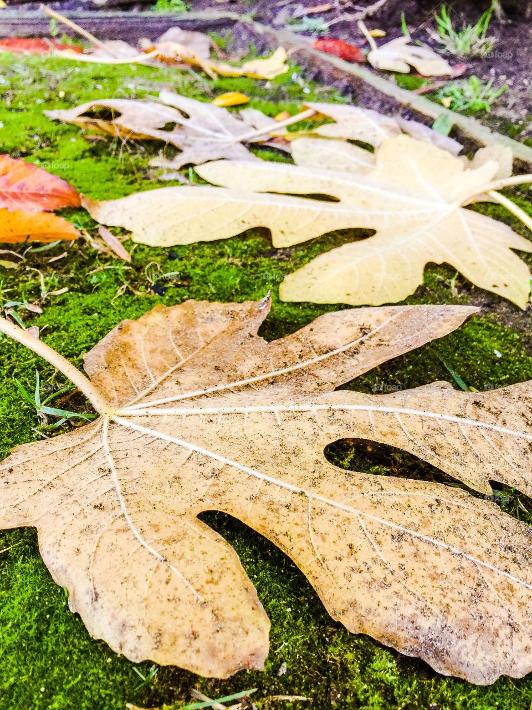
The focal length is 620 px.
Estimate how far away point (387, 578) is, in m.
0.209
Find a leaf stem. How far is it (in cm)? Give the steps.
Pixel: (271, 128)
Endpoints: (233, 141), (315, 111)
Span in the image = sqrt((315 - 233)^2 + (141 - 111)^2) = 87 px
Physical span: about 6.2 cm
Depth = focal length * physical span / span in the image = 620 * 6.2 / 87 = 44.2 cm
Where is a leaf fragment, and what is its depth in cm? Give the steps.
Pixel: (408, 58)
Endpoints: (369, 52), (452, 67)
Span in the image = sqrt((452 - 369)^2 + (67 - 52)^2) = 84 px
Physical span: about 8.8 cm
Depth = focal length * physical span / span in the image = 620 * 8.8 / 84 = 65.0 cm
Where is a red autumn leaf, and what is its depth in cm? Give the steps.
Pixel: (339, 50)
Endpoints: (314, 42), (365, 57)
Span in the image = sqrt((365 - 314)^2 + (57 - 42)^2) = 53 px
Physical span: about 5.7 cm
Depth = focal length * physical span / span in the image = 620 * 5.7 / 53 = 66.7 cm
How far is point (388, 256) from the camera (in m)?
0.313
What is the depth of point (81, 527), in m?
0.214
